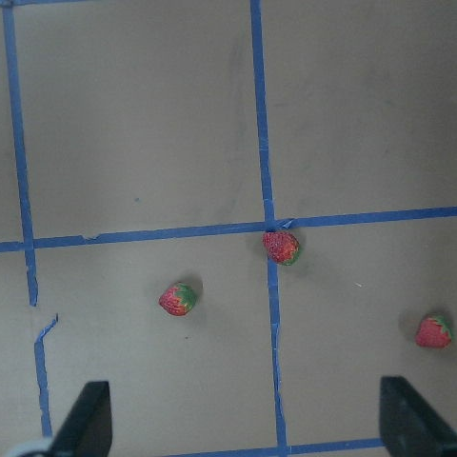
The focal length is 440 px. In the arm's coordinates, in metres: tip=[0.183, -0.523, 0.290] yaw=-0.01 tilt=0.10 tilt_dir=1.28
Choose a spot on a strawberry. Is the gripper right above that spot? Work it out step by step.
Strawberry: at (282, 247)
Where the gripper would land: (216, 285)
Offset right in the picture ≈ 0.063 m
Offset up in the picture ≈ 0.040 m
Picture right, in the arm's axes = (cos(yaw), sin(yaw)) = (cos(-0.01), sin(-0.01)) = (1.000, -0.010)
Picture up, in the arm's axes = (-sin(yaw), cos(yaw)) = (0.010, 1.000)
Move = offset right × picture right + offset up × picture up = 0.063 × (1.000, -0.010) + 0.040 × (0.010, 1.000) = (0.063, 0.039) m
Goal = tip + move = (0.183, -0.523) + (0.063, 0.039) = (0.246, -0.484) m
Length of the move = √(0.063² + 0.039²) = 0.074 m
Lined up (within 0.02 m)? 0.074 ≥ 0.02, so no
